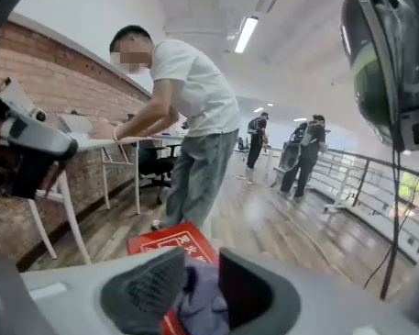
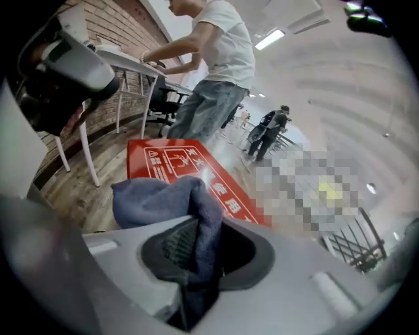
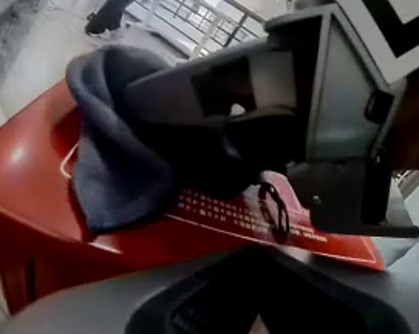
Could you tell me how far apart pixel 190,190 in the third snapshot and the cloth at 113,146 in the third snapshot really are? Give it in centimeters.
Estimated: 5.7 cm.
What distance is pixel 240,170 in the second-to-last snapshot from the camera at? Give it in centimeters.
Estimated at 161.8 cm.
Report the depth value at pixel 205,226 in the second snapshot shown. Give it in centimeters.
8.8 cm or so.
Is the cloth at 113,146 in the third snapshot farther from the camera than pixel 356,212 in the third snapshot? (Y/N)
Y.
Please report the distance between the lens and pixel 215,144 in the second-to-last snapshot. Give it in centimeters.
Approximately 205.6 cm.
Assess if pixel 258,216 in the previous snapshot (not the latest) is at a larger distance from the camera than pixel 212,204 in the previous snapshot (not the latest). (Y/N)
Y.
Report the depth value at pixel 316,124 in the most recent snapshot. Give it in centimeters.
9.4 cm, roughly.
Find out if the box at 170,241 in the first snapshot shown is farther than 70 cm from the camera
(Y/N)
N.
